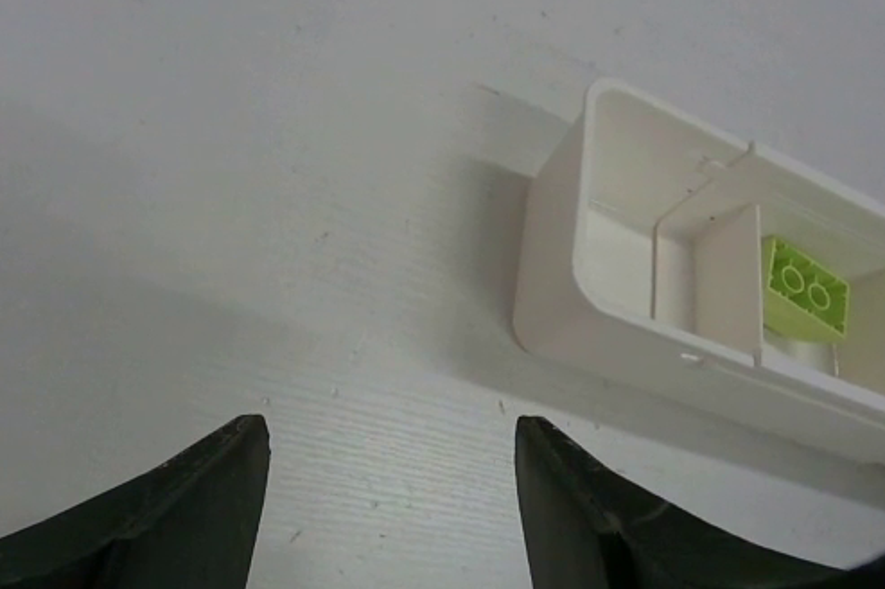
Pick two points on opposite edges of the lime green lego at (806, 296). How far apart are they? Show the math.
Actual size ~ 4.0 cm
Endpoints: (806, 254), (806, 340)
Apparent size = 340 - 254 = 86 px
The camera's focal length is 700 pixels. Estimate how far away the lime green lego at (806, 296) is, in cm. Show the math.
Depth = focal length * actual size / apparent size = 700 * 4.0 / 86 = 32.6 cm
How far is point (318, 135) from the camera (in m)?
0.276
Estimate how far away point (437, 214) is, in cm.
28.6
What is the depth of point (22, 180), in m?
0.228
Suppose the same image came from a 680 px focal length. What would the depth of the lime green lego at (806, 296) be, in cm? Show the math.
Depth = focal length * actual size / apparent size = 680 * 4.0 / 86 = 31.6 cm
